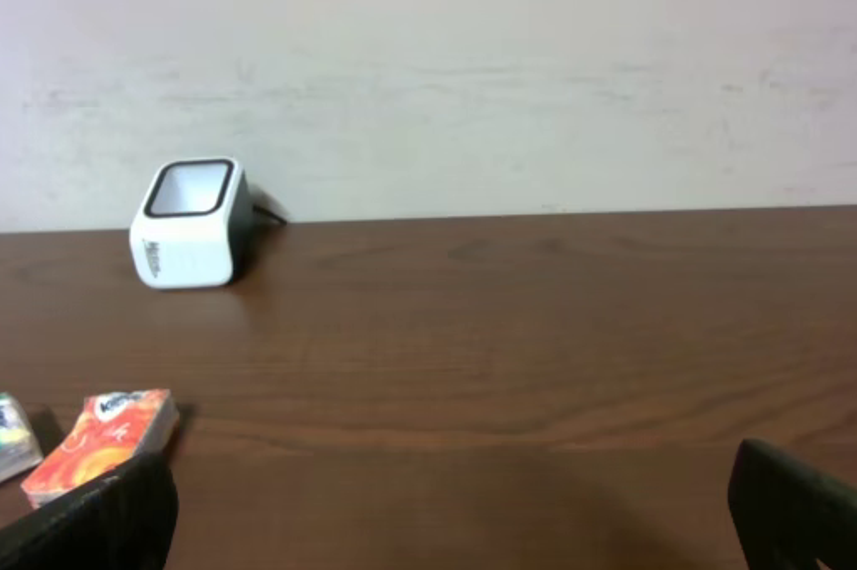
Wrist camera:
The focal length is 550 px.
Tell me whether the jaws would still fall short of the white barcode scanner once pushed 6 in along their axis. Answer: yes
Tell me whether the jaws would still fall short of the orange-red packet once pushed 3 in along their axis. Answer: yes
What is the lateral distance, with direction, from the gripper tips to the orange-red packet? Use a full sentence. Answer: With respect to the gripper tips, the lateral displacement of the orange-red packet is 7.1 in to the left.
